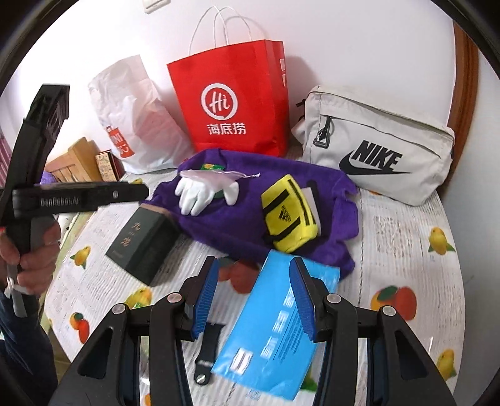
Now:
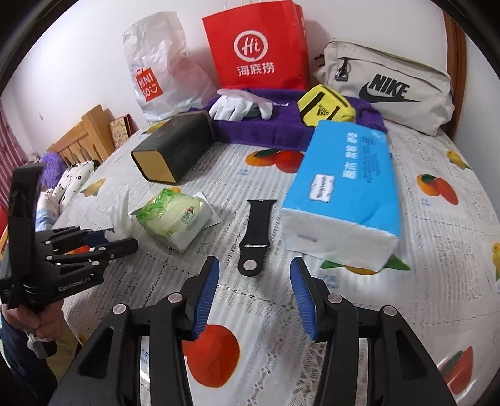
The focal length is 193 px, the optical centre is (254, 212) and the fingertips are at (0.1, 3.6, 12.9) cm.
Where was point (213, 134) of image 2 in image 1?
[177, 229]
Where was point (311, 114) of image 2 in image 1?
[273, 214]
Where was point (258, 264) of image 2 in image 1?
[206, 378]
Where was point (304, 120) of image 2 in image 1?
[266, 220]
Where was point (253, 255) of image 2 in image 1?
[204, 371]
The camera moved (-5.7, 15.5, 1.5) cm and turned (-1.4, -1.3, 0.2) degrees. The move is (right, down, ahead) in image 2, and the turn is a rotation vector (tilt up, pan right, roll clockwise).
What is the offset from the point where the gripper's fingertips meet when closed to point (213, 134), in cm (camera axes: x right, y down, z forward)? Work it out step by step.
Match in image 1: (177, 229)
Lens distortion: too large to triangulate
Depth by eye: about 30.1 cm
Right of the camera: about -6.9 cm
Down from the camera: about -13.1 cm
From the fingertips = (right, down, depth) - fingertips = (-6.9, -13.1, 30.1) - (0.1, 3.6, 12.9) = (-7.0, -16.7, 17.2) cm
Is that point where the fingertips would close? no
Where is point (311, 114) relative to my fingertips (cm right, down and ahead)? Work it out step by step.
Match in image 1: (273, 214)
Lens distortion: too large to triangulate
Depth by eye: about 27.0 cm
Right of the camera: about 9.1 cm
Down from the camera: about -15.7 cm
From the fingertips = (right, down, depth) - fingertips = (9.1, -15.7, 27.0) - (0.1, 3.6, 12.9) = (9.0, -19.3, 14.1) cm
Is that point where the fingertips would close? no
